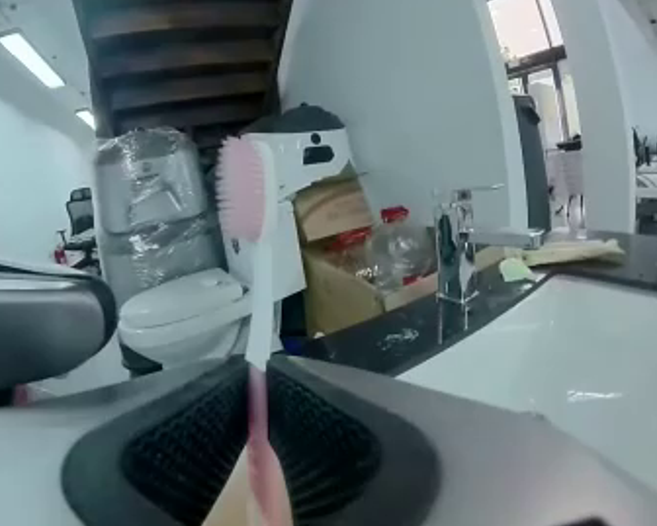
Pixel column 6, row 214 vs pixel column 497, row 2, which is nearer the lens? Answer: pixel column 6, row 214
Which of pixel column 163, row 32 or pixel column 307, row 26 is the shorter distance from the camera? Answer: pixel column 163, row 32
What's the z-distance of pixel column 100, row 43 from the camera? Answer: roughly 1.1 m
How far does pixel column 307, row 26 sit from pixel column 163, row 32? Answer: roughly 0.9 m
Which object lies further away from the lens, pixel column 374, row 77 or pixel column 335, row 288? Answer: pixel column 374, row 77
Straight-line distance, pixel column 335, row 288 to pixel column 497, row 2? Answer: roughly 7.6 m
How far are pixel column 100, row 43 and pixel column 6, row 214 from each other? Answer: roughly 2.1 m
